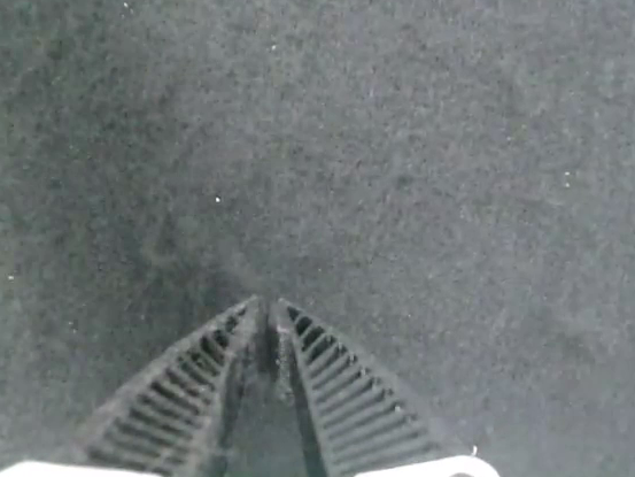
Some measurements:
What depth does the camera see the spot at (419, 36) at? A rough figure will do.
6 in
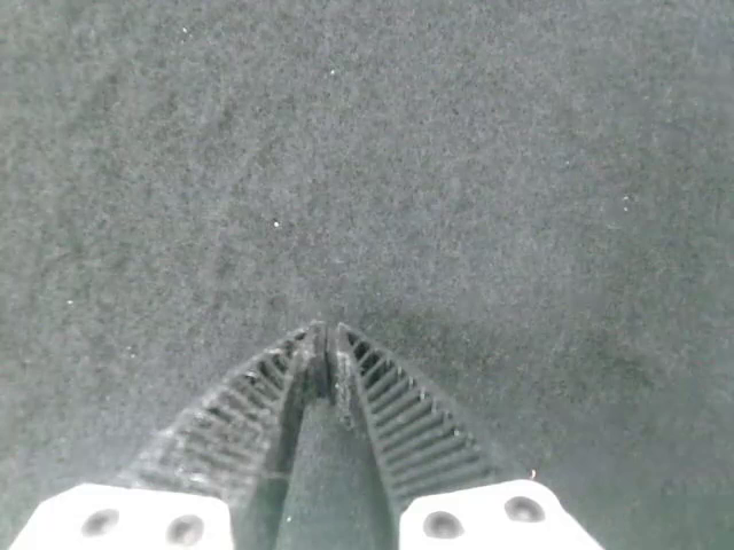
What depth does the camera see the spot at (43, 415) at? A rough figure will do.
5 in
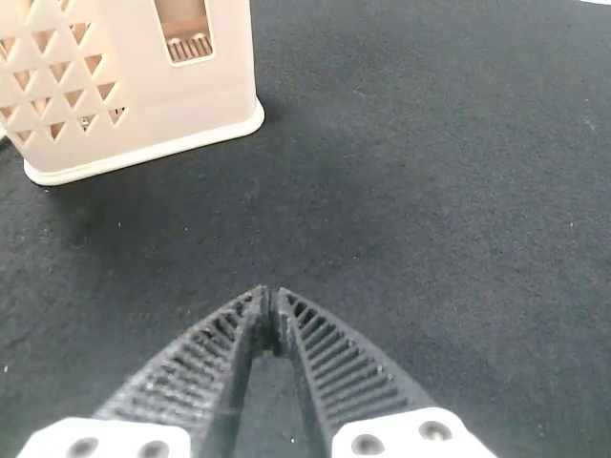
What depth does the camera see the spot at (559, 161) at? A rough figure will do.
11 in
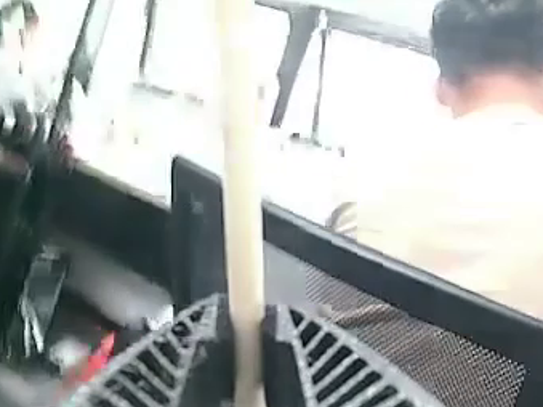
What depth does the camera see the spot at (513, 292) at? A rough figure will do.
30 in
